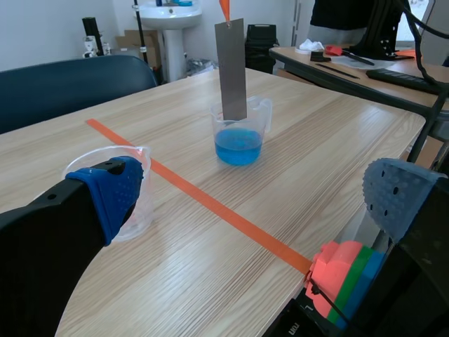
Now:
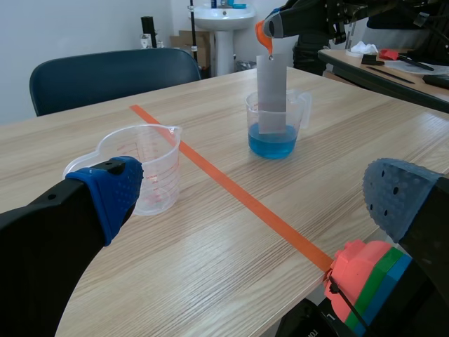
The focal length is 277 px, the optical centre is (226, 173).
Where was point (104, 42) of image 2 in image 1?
[42, 46]
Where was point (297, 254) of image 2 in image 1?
[277, 260]
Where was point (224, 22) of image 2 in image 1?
[172, 20]
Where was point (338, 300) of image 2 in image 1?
[319, 299]
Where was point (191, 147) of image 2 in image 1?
[158, 161]
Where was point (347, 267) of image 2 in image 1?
[326, 269]
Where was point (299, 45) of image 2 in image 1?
[249, 41]
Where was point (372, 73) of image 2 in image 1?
[321, 70]
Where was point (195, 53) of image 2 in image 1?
[145, 54]
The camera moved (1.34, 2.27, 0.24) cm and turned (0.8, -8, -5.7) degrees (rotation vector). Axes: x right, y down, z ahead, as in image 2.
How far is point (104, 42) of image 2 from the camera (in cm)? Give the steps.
In image 1: (42, 46)
Lens distortion: small
Corrected for the turn = (42, 46) rotated by (-0.8, 8, 5.7) degrees = (106, 45)
Parallax in y = 45 − 42 = 3 px, too small to triangulate
Depth ≈ 182.2 cm
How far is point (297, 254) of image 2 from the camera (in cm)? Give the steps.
In image 1: (277, 260)
Lens distortion: small
Corrected for the turn = (277, 260) rotated by (-0.8, 8, 5.7) degrees = (309, 274)
Parallax in y = 274 − 254 = 20 px
Pixels from centre = 274 − 173 = 101 px
Depth = (focal length × move down − pixels from centre × move ahead) ÷ parallax = (277 × 2.27 − 101 × 0.24) ÷ 20 = (628.79 − 24.24) ÷ 20 = 604.55 ÷ 20 = 30.2 cm
